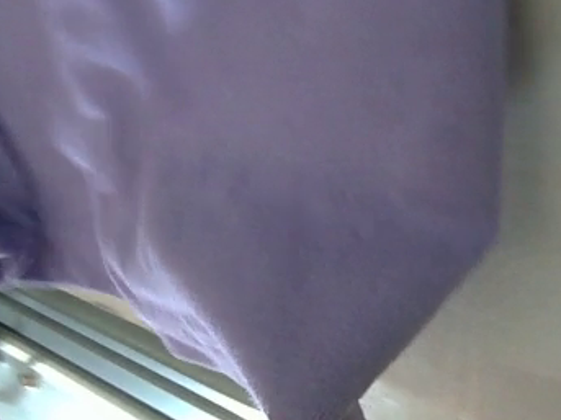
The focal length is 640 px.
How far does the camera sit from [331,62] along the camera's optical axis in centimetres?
9.8

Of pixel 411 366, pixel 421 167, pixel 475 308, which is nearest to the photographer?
pixel 421 167

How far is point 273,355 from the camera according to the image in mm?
92

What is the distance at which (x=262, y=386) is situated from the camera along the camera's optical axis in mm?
91

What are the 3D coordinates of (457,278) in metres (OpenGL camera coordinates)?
(0.027, -0.011, -0.097)

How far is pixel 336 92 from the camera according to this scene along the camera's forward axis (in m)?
0.099

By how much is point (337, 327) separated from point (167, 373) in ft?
0.514

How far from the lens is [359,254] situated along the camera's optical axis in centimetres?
9.8

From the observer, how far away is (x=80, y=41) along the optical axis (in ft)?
0.456

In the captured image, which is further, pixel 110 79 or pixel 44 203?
pixel 44 203

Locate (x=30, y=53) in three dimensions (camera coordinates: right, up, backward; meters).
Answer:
(-0.060, 0.037, -0.156)

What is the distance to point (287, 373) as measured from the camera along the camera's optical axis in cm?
9.0

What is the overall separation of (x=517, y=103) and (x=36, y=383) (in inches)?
13.27

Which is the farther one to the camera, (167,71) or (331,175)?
(167,71)

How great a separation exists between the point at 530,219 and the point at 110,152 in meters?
0.096

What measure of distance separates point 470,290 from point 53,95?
109 mm

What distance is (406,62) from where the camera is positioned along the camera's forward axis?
0.090 m

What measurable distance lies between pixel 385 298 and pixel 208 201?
42 millimetres

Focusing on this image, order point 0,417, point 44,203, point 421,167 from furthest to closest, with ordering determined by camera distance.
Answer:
point 0,417 → point 44,203 → point 421,167

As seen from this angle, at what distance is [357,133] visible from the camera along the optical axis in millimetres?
99

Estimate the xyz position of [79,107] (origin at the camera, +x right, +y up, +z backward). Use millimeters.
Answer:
(-47, 24, -154)

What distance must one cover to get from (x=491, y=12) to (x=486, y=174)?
0.075 feet
